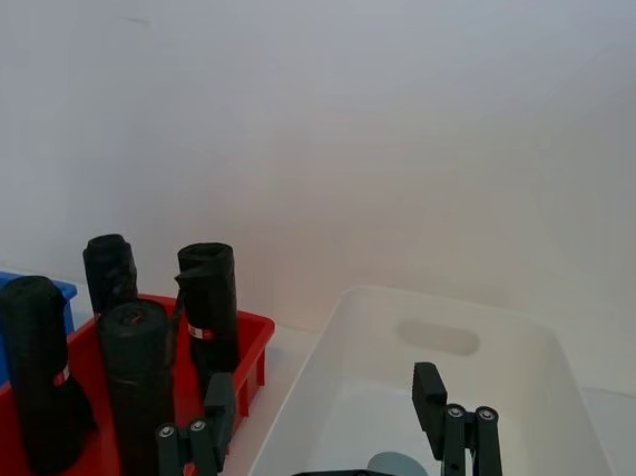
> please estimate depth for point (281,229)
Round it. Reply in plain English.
It's roughly 53 cm from the lens.
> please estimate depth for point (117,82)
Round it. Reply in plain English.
It's roughly 51 cm from the lens.
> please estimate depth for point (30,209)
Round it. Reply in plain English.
It's roughly 61 cm from the lens.
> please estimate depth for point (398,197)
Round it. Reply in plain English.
It's roughly 47 cm from the lens.
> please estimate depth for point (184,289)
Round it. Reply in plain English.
It's roughly 37 cm from the lens.
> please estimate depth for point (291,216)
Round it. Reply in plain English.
It's roughly 52 cm from the lens.
